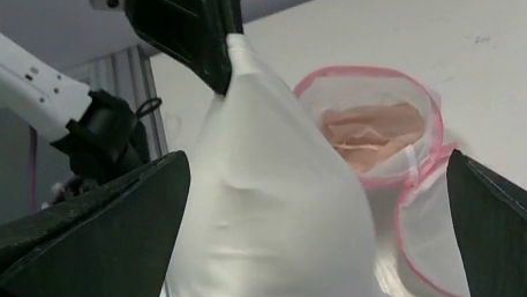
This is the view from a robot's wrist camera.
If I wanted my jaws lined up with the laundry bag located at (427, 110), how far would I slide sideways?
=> Approximately 115 mm right.
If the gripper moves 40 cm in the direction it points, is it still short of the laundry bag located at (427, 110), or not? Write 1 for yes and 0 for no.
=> 0
